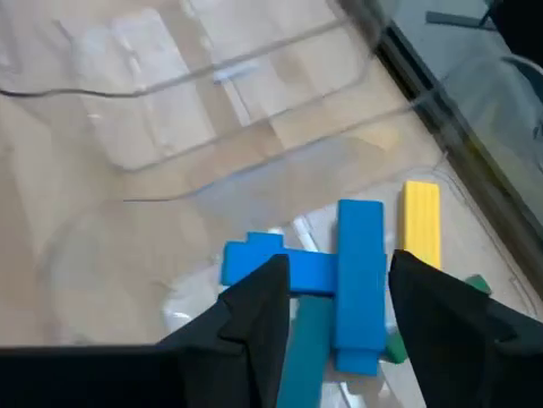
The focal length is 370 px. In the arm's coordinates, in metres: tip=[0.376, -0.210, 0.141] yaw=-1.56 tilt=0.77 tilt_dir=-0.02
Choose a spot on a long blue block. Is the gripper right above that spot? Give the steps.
Long blue block: pixel (360, 282)
Going straight down, the gripper lands at: (317, 318)
Gap right in the picture ~ 0.026 m
Gap up in the picture ~ 0.020 m
Picture right, in the arm's axes = (cos(yaw), sin(yaw)) = (cos(-1.56), sin(-1.56)) = (0.011, -1.000)
Picture up, in the arm's axes = (-sin(yaw), cos(yaw)) = (1.000, 0.011)
Move = gap right * picture right + gap up * picture up = 0.026 * (0.011, -1.000) + 0.020 * (1.000, 0.011) = (0.020, -0.026) m
Goal = tip + move = (0.376, -0.210) + (0.020, -0.026) = (0.396, -0.236) m
Distance to move = sqrt(0.020**2 + (-0.026)**2) = 0.033 m
Lined up (within 0.02 m)? 0.033 >= 0.02, so no
